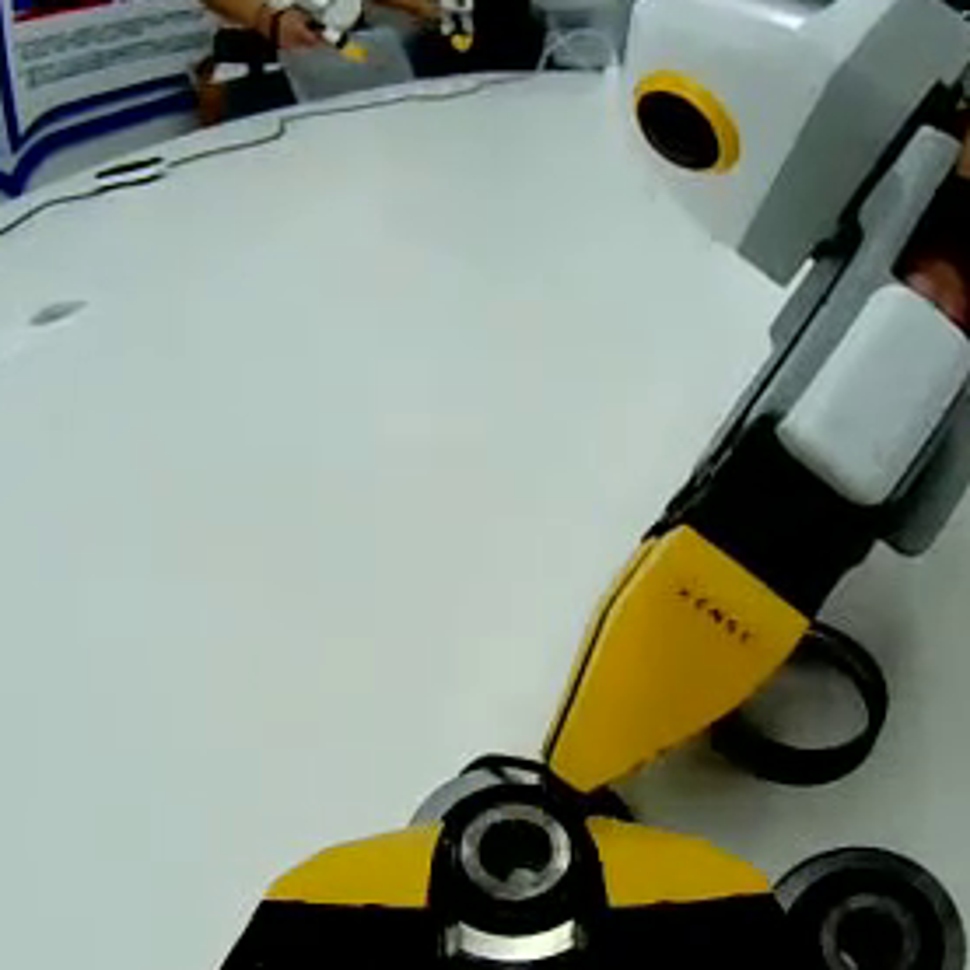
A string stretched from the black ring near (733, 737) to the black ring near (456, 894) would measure 3 inches.
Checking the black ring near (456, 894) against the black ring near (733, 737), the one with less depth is the black ring near (456, 894).
